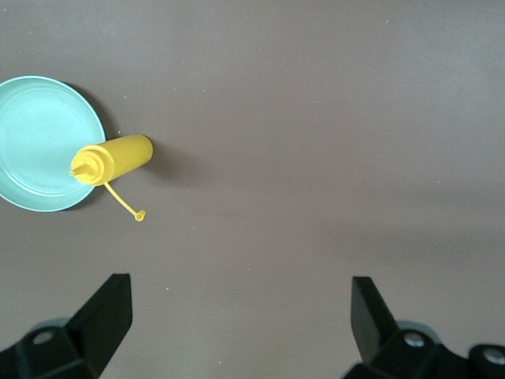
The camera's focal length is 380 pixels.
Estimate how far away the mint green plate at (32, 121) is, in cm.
57.0
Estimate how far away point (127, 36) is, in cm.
53.4
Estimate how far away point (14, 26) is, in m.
0.538
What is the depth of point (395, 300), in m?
0.579
